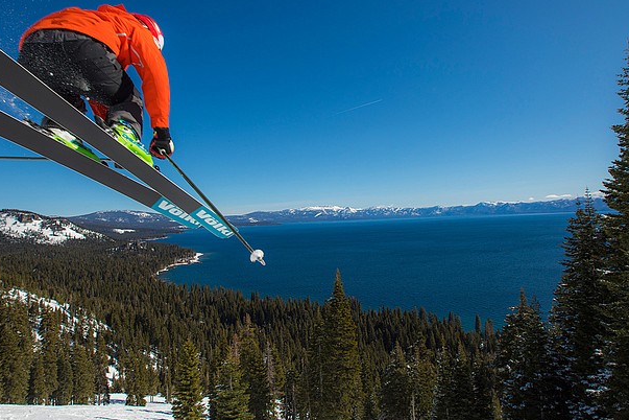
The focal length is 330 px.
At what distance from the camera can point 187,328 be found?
65.6m

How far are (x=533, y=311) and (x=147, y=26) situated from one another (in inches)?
602

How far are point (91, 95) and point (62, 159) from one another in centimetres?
77

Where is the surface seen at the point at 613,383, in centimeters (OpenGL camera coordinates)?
(751, -432, -860)

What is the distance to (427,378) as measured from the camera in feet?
93.5

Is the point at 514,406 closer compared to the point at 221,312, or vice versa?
the point at 514,406

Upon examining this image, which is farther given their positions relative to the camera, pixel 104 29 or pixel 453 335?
pixel 453 335

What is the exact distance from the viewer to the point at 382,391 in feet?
85.9

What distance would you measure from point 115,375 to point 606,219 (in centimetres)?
6597

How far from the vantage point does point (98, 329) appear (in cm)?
6424

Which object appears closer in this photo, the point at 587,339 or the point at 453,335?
the point at 587,339

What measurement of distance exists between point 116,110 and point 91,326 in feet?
243

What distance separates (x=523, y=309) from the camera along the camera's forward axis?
14550mm

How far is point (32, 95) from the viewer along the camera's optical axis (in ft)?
8.34

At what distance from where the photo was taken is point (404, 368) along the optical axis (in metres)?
24.9

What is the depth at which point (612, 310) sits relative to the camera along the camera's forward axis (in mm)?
8937

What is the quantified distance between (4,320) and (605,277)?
48.9m

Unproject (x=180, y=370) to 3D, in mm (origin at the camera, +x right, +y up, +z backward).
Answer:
(-8362, -9950, -21975)

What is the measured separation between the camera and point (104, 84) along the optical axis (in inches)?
109

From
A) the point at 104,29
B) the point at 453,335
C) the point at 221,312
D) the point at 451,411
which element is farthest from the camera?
the point at 221,312

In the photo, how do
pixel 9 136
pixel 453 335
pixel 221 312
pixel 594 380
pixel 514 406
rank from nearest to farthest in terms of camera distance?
pixel 9 136
pixel 594 380
pixel 514 406
pixel 453 335
pixel 221 312

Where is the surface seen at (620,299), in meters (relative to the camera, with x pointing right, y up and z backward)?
(8.49, -2.44, -9.34)

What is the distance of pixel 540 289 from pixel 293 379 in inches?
2347
